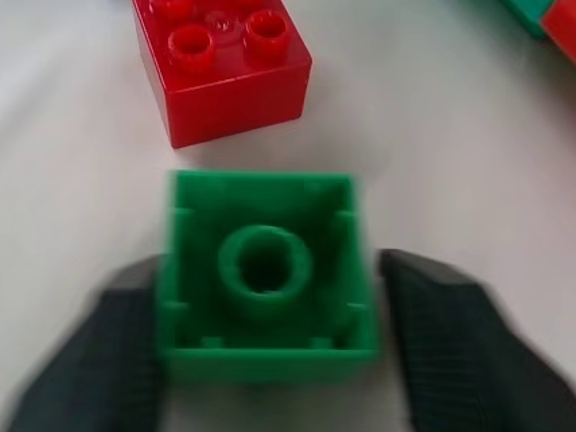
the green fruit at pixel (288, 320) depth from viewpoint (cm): no green fruit visible
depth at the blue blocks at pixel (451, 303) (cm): no blue blocks in view
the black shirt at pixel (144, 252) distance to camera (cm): no black shirt in view
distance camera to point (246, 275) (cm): 10.3
